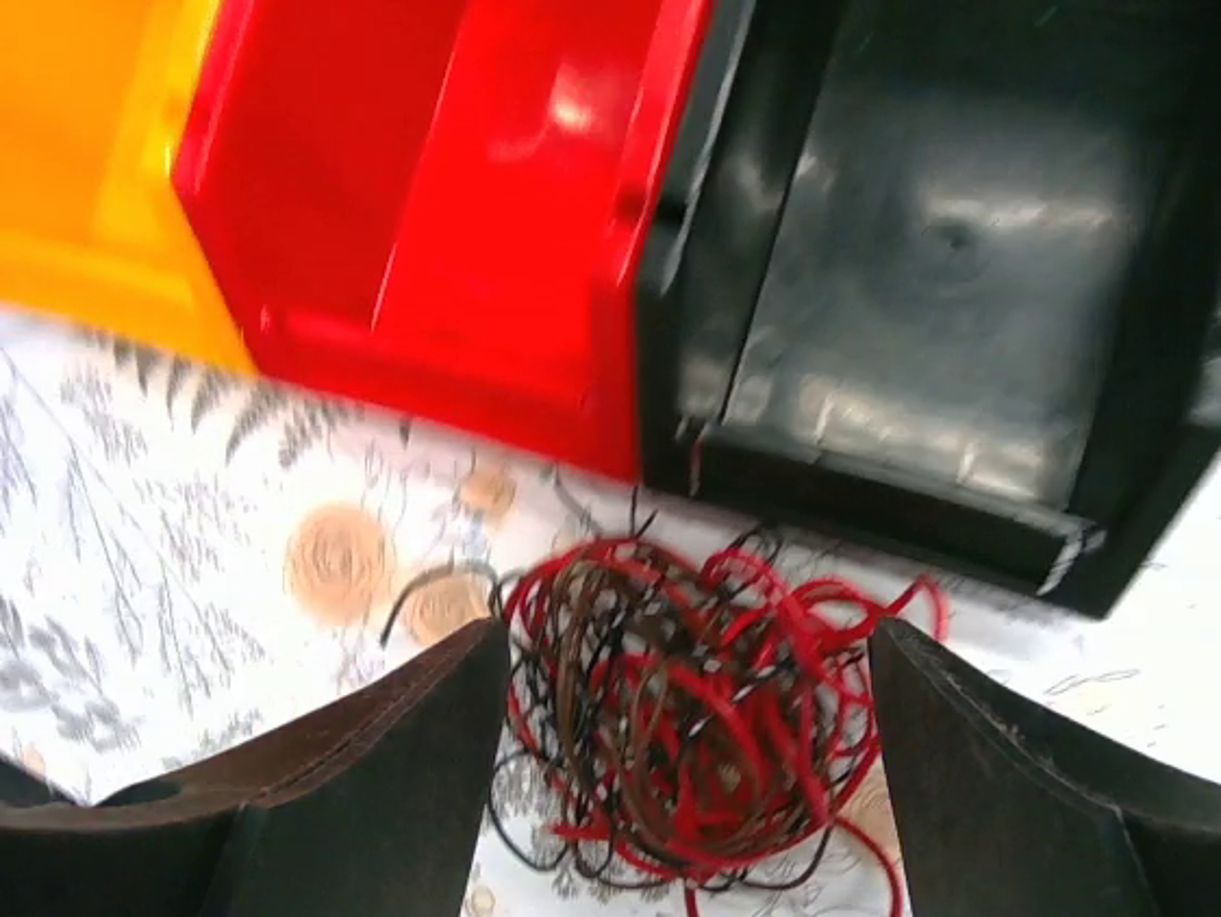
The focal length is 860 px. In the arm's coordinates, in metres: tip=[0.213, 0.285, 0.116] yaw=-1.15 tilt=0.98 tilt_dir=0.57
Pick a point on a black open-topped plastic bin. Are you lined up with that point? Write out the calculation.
Black open-topped plastic bin: pixel (963, 255)
Where the gripper would land if it went straight down: (748, 631)
Gap right in the picture ≈ 0.056 m
Gap up in the picture ≈ 0.105 m
Picture right, in the arm's axes = (cos(yaw), sin(yaw)) = (cos(-1.15), sin(-1.15)) = (0.408, -0.913)
Picture up, in the arm's axes = (-sin(yaw), cos(yaw)) = (0.913, 0.408)
Move = gap right × picture right + gap up × picture up = 0.056 × (0.408, -0.913) + 0.105 × (0.913, 0.408) = (0.119, -0.008) m
Goal = tip + move = (0.213, 0.285) + (0.119, -0.008) = (0.332, 0.277) m
Distance to move = √(0.119² + (-0.008)²) = 0.119 m
Lined up (within 0.02 m)? 0.119 ≥ 0.02, so no
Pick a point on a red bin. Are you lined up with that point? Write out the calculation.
Red bin: pixel (418, 183)
Where the gripper would land if it went straight down: (748, 631)
Gap right in the picture ≈ -0.112 m
Gap up in the picture ≈ 0.142 m
Picture right, in the arm's axes = (cos(yaw), sin(yaw)) = (cos(-1.15), sin(-1.15)) = (0.408, -0.913)
Picture up, in the arm's axes = (-sin(yaw), cos(yaw)) = (0.913, 0.408)
Move = gap right × picture right + gap up × picture up = -0.112 × (0.408, -0.913) + 0.142 × (0.913, 0.408) = (0.084, 0.160) m
Goal = tip + move = (0.213, 0.285) + (0.084, 0.160) = (0.297, 0.445) m
Distance to move = √(0.084² + 0.160²) = 0.181 m
Lined up (within 0.02 m)? 0.181 ≥ 0.02, so no
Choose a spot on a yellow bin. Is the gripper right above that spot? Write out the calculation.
Yellow bin: pixel (98, 74)
Where the gripper would land if it went straight down: (748, 631)
Gap right in the picture ≈ -0.226 m
Gap up in the picture ≈ 0.187 m
Picture right, in the arm's axes = (cos(yaw), sin(yaw)) = (cos(-1.15), sin(-1.15)) = (0.408, -0.913)
Picture up, in the arm's axes = (-sin(yaw), cos(yaw)) = (0.913, 0.408)
Move = gap right × picture right + gap up × picture up = -0.226 × (0.408, -0.913) + 0.187 × (0.913, 0.408) = (0.079, 0.283) m
Goal = tip + move = (0.213, 0.285) + (0.079, 0.283) = (0.292, 0.568) m
Distance to move = √(0.079² + 0.283²) = 0.294 m
Lined up (within 0.02 m)? 0.294 ≥ 0.02, so no
